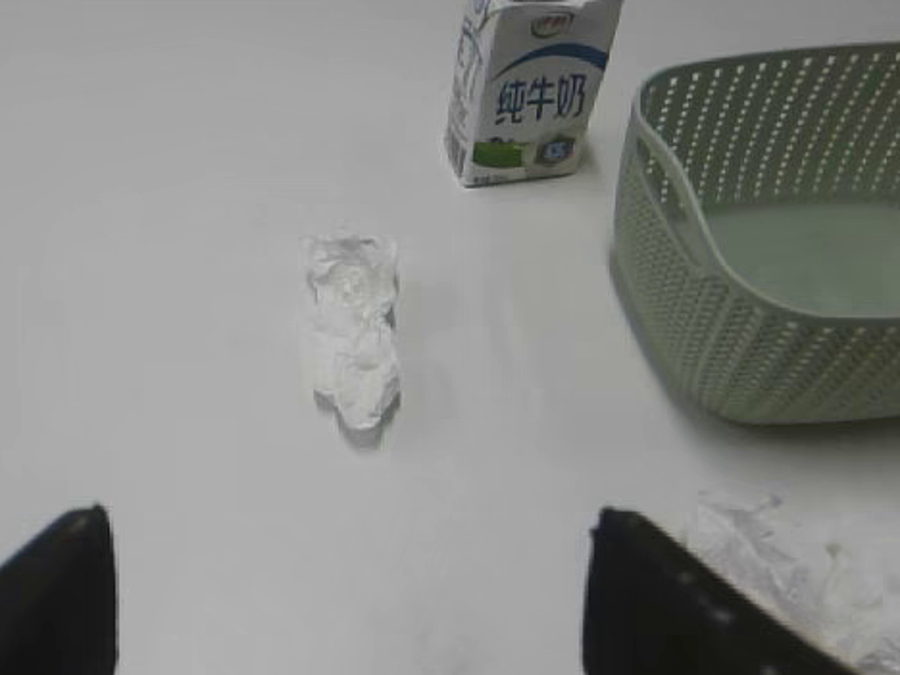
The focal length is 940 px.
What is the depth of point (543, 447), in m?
0.390
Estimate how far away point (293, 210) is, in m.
0.475
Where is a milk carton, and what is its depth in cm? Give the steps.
Location: (535, 70)
Opposite edges: (455, 55), (600, 86)
Size in pixels = √((600 − 455)² + (86 − 55)²) = 148 px
Real size ≈ 7.1 cm
Distance from the camera = focal length × real size / size in pixels = 940 × 7.1 / 148 = 45.1 cm
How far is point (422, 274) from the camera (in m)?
0.450
